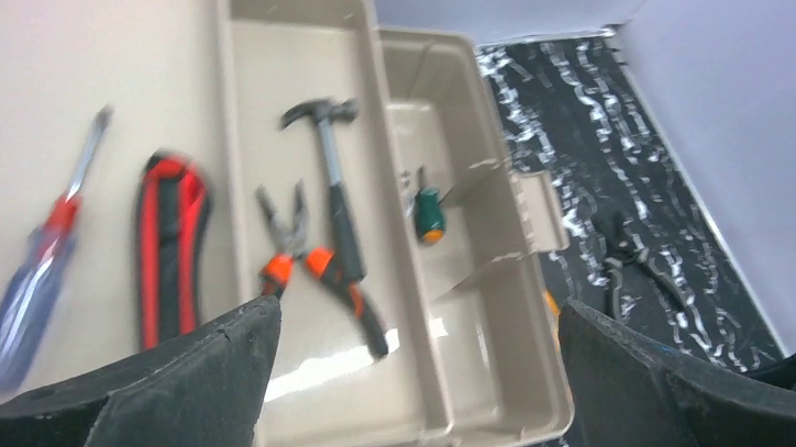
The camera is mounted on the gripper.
The hammer is at a depth of 0.402 m.
Relative to the end effector, the blue-handled screwdriver near [20, 322] falls on the left.
Measured against the claw, the hammer lies left.
Compared with the fingertips, the green-handled screwdriver near [428, 214] sits off to the side by 0.006 m to the right.
